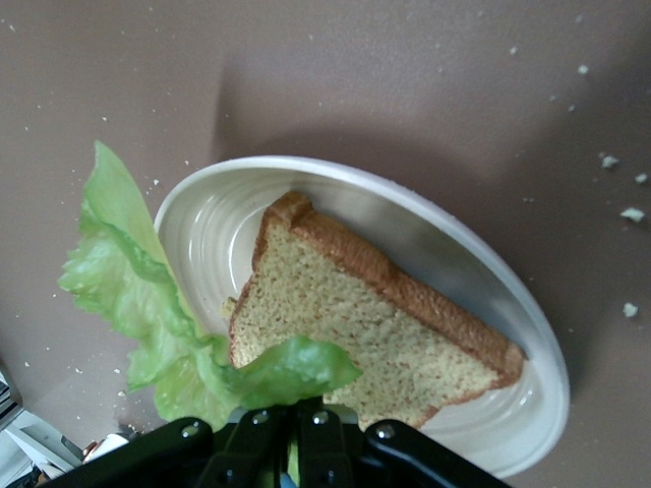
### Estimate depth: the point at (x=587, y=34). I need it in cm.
9.6 cm

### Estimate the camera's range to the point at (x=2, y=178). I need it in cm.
28.8 cm

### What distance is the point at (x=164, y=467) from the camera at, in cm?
9.8 cm

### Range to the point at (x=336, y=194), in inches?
5.9 in

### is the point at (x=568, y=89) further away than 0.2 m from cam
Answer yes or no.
No

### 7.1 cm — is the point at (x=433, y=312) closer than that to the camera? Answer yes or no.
No

